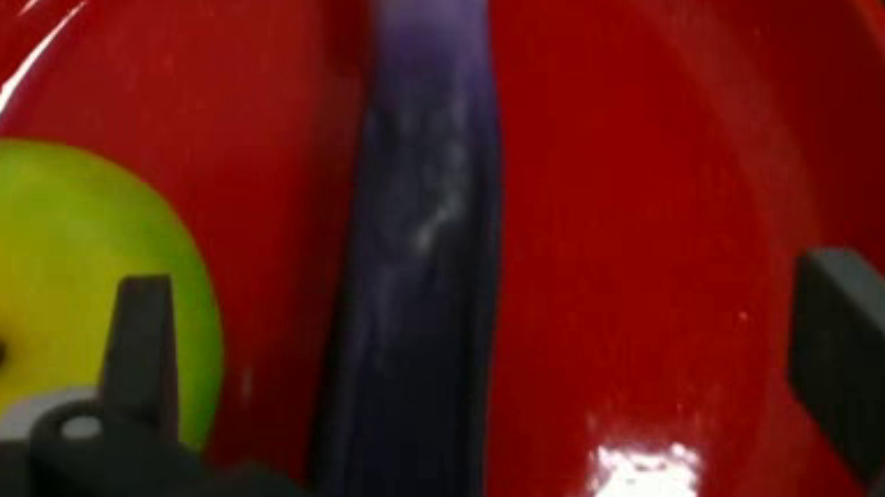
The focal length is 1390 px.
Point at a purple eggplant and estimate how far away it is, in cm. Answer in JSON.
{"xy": [403, 410], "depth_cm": 26.7}
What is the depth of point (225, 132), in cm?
32.2
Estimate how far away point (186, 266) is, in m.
0.27
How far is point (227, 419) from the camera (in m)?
0.31
